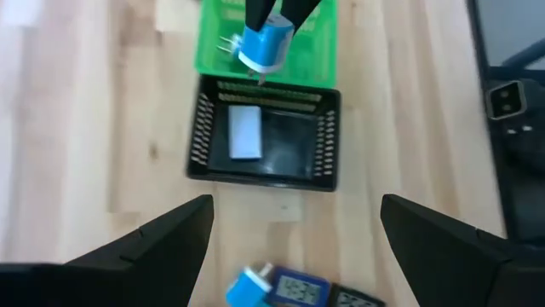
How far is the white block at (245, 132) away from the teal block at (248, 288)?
About 167 mm
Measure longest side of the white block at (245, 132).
About 63 mm
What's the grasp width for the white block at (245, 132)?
About 37 mm
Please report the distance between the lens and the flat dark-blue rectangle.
About 306 mm
